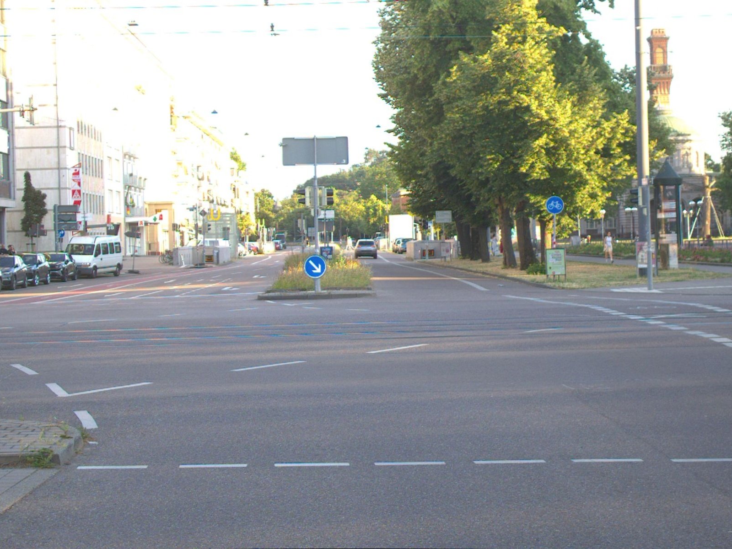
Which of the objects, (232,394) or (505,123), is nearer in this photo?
(232,394)

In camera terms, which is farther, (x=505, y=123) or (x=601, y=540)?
(x=505, y=123)

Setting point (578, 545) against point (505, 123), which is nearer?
point (578, 545)

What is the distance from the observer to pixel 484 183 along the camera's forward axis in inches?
3001

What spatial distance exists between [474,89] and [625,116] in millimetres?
6700

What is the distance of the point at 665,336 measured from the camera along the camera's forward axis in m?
22.7

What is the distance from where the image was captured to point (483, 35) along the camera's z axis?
68.6 m

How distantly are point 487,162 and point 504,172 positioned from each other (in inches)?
559

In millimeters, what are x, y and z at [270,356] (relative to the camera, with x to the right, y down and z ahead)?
(-1267, 1079, 20714)

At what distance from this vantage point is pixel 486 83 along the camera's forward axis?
60998 millimetres

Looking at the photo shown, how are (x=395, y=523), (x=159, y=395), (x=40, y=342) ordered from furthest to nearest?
(x=40, y=342) → (x=159, y=395) → (x=395, y=523)

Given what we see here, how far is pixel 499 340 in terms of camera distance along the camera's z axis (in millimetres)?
22792

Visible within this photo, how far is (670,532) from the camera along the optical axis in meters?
8.64

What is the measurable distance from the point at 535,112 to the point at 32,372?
1661 inches

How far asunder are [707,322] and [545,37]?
34.6m

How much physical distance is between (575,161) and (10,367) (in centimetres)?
4276

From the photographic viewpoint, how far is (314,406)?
15.1m

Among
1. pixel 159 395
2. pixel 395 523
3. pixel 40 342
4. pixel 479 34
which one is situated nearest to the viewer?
pixel 395 523

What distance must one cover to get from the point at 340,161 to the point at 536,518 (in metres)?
38.6

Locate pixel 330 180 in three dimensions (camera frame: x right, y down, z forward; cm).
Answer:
(-107, -280, 4727)

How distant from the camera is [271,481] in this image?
10.5 metres

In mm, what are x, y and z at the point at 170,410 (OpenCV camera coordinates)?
(-1835, 1265, 14703)

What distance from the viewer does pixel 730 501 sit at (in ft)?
31.3
